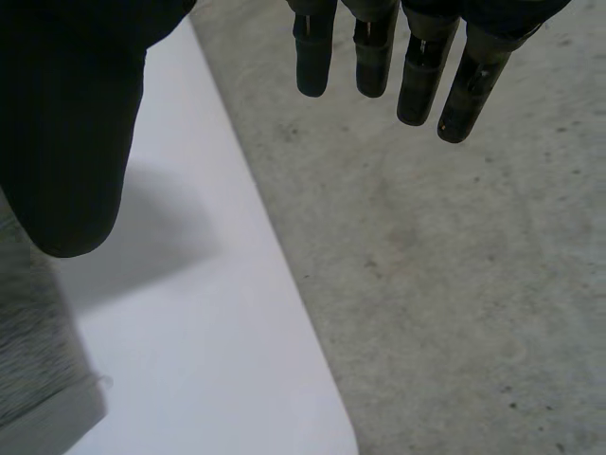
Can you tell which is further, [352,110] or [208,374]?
[352,110]

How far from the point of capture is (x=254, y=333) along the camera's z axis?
393 mm

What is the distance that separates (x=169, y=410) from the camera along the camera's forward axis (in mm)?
274

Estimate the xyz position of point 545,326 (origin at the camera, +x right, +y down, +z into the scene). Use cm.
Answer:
(30.2, 12.5, 45.4)

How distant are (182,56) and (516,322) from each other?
1.732ft

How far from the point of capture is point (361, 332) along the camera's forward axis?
0.505 m

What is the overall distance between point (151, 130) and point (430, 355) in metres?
0.430

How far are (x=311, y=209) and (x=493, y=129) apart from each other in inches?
9.54

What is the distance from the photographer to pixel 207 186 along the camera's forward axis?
1.337 ft

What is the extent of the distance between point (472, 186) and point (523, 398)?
278 mm

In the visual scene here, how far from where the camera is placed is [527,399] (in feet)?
1.536

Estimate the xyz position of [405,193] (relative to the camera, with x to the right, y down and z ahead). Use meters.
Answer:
(0.134, -0.039, 0.473)

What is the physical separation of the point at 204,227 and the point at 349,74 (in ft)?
0.878

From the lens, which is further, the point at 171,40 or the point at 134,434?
the point at 171,40

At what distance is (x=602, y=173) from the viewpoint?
423mm

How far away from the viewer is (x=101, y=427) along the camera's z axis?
0.748 ft

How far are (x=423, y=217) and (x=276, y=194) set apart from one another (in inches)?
7.68

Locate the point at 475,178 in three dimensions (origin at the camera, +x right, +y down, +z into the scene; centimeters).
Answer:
(21.5, -5.6, 45.3)

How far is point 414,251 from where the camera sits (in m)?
0.478

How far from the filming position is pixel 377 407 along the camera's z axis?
1.681 feet

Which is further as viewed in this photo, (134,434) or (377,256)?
(377,256)
